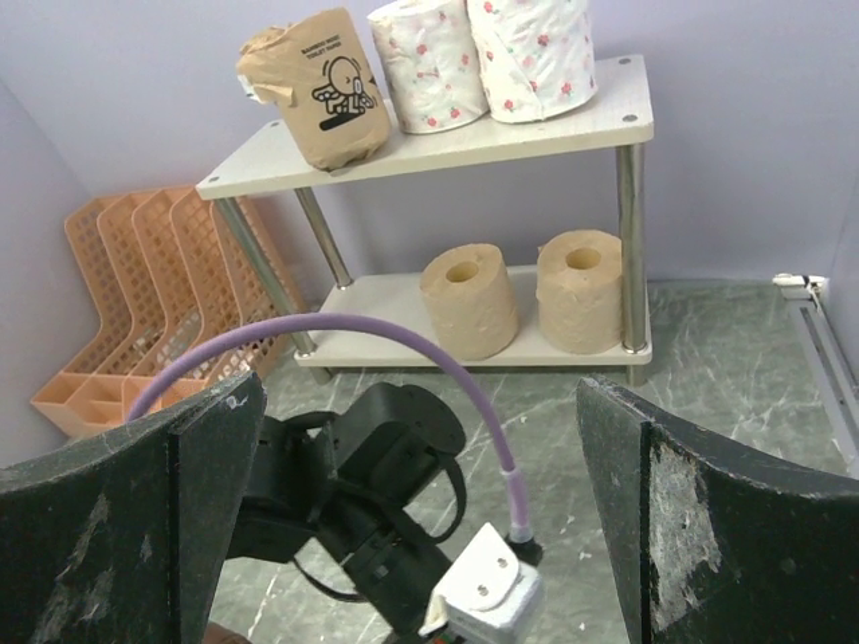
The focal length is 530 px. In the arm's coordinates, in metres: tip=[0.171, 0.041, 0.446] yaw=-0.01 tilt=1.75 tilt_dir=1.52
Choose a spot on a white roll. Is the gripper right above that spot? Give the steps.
White roll: pixel (422, 36)
Going straight down, the gripper lands at: (522, 617)
Gap right in the picture ~ -0.016 m
Gap up in the picture ~ 0.439 m
Picture right, in the arm's axes = (cos(yaw), sin(yaw)) = (cos(-0.01), sin(-0.01)) = (1.000, -0.010)
Picture up, in the arm's axes = (-sin(yaw), cos(yaw)) = (0.010, 1.000)
Move = gap right * picture right + gap up * picture up = -0.016 * (1.000, -0.010) + 0.439 * (0.010, 1.000) = (-0.012, 0.439) m
Goal = tip + move = (0.171, 0.041) + (-0.012, 0.439) = (0.159, 0.480) m
Length of the move = sqrt((-0.012)**2 + 0.439**2) = 0.439 m
Lined up (within 0.02 m)? 0.439 >= 0.02, so no
